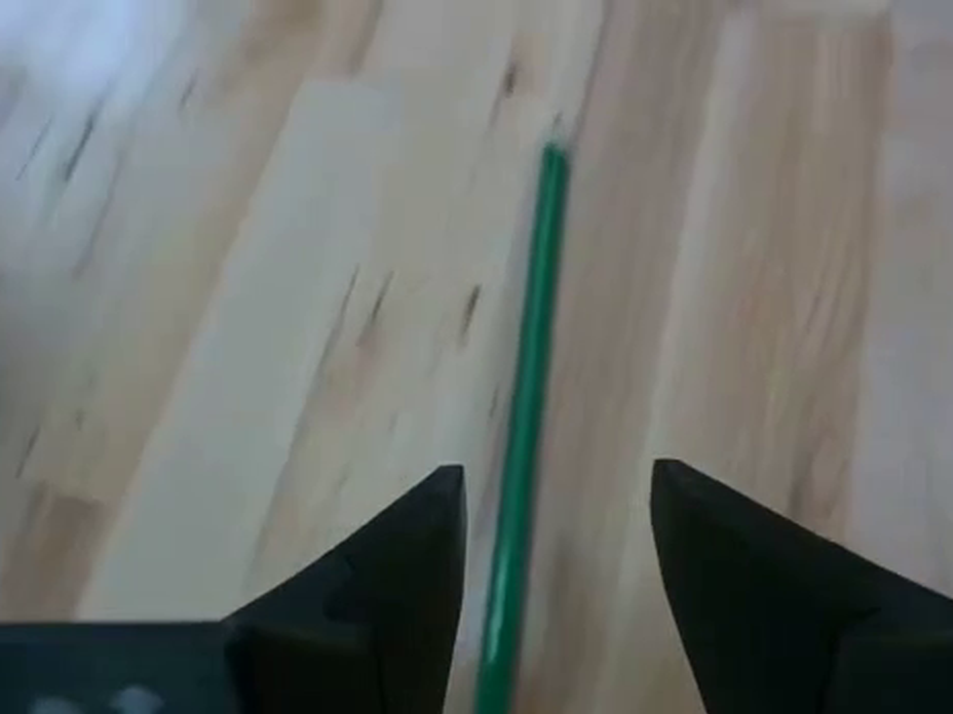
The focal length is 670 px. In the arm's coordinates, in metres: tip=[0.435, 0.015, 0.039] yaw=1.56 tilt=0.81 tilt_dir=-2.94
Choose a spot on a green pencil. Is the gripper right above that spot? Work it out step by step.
Green pencil: pixel (508, 585)
Spot straight below the gripper: (583, 543)
Gap right in the picture: about -0.018 m
Gap up in the picture: about -0.009 m
Picture right, in the arm's axes = (cos(yaw), sin(yaw)) = (cos(1.56), sin(1.56)) = (0.011, 1.000)
Picture up, in the arm's axes = (-sin(yaw), cos(yaw)) = (-1.000, 0.011)
Move = gap right * picture right + gap up * picture up = -0.018 * (0.011, 1.000) + (-0.009) * (-1.000, 0.011) = (0.009, -0.018) m
Target = tip + move = (0.435, 0.015) + (0.009, -0.018) = (0.444, -0.003) m
Distance to move = sqrt(0.009^2 + (-0.018)^2) = 0.02012 m
Lined up (within 0.02 m)? 0.02012 >= 0.02, so no
